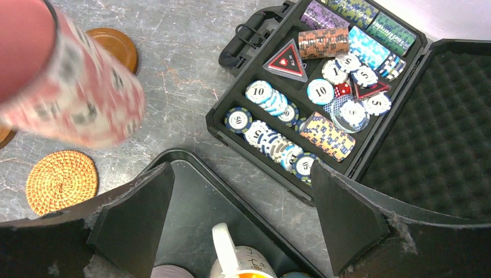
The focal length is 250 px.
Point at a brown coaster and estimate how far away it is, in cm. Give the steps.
Location: (111, 39)
Edges: (99, 27), (138, 61)
Size in pixels = √((138 - 99)² + (61 - 27)²) = 52 px
True size ≈ 8.8 cm
Depth = focal length × true size / size in pixels = 250 × 8.8 / 52 = 42.3 cm
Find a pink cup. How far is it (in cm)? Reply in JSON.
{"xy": [72, 97], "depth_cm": 16.6}
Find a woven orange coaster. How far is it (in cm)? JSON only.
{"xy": [62, 179], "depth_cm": 35.9}
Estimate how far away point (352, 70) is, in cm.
36.8
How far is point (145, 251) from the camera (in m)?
0.107
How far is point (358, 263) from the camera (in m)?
0.089
